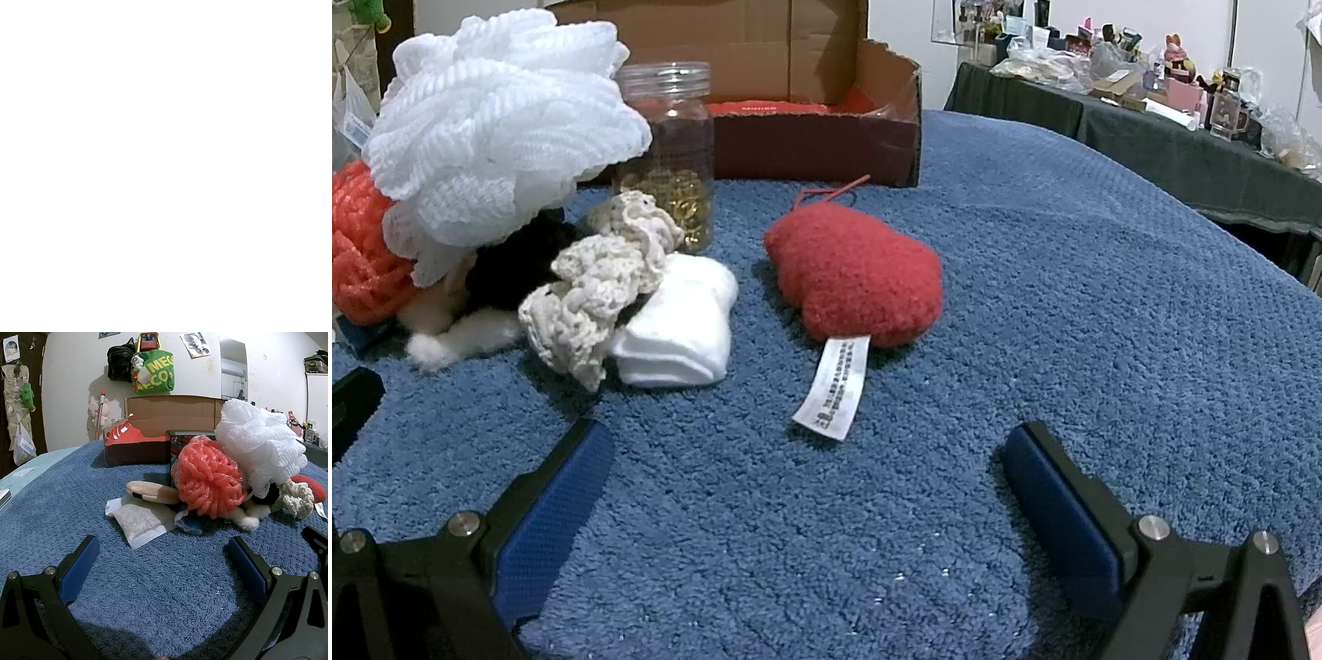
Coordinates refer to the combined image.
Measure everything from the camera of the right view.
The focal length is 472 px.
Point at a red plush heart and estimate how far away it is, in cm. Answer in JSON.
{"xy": [856, 270], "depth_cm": 12.9}
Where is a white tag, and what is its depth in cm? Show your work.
Position in the image: (833, 387)
Opposite edges: (814, 374), (861, 394)
Span in the image = √((861 − 814)² + (394 − 374)²) = 51 px
Real span ≈ 1.3 cm
Distance = focal length × real span / span in the image = 472 × 1.3 / 51 = 12.0 cm
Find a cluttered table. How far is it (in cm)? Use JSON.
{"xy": [1152, 120], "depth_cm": 71.0}
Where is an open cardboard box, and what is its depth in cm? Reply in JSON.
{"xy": [807, 120], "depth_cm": 23.1}
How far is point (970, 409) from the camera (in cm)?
11.7
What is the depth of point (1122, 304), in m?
0.16
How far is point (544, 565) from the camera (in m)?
0.07
